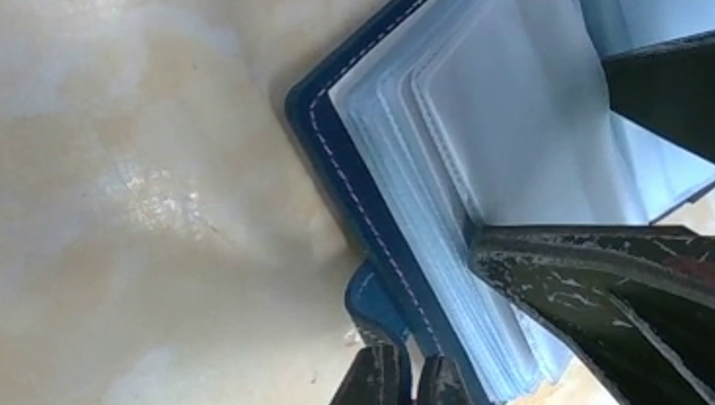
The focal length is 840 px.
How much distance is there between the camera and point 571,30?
0.628 ft

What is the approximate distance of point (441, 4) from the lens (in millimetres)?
171

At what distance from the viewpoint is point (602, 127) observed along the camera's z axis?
208mm

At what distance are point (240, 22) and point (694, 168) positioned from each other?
0.15 meters

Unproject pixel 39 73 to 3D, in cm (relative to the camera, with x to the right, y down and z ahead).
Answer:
(-4.9, -2.0, 13.4)

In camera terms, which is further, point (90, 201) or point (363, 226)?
point (363, 226)

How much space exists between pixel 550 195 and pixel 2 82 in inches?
4.74

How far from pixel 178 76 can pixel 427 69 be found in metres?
0.05

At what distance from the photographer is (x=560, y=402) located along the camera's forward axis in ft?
0.80

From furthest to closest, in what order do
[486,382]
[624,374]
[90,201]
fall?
[486,382] → [624,374] → [90,201]

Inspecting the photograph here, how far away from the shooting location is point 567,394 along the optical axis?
9.70 inches

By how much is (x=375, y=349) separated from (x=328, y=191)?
41 millimetres

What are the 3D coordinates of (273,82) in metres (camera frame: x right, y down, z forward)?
(-0.015, -0.022, 0.161)

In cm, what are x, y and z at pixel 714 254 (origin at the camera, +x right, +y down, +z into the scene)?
(5.8, 0.8, 13.2)

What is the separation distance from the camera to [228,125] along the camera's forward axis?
0.513 feet

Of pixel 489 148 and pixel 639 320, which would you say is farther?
pixel 489 148

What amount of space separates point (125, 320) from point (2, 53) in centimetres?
4.9

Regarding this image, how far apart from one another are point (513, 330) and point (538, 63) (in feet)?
0.20

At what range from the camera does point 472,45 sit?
0.17 meters

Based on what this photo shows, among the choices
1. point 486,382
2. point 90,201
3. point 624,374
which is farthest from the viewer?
point 486,382

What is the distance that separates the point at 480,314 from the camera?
0.19 m

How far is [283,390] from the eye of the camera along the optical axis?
17.7cm

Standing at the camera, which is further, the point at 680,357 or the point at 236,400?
the point at 236,400
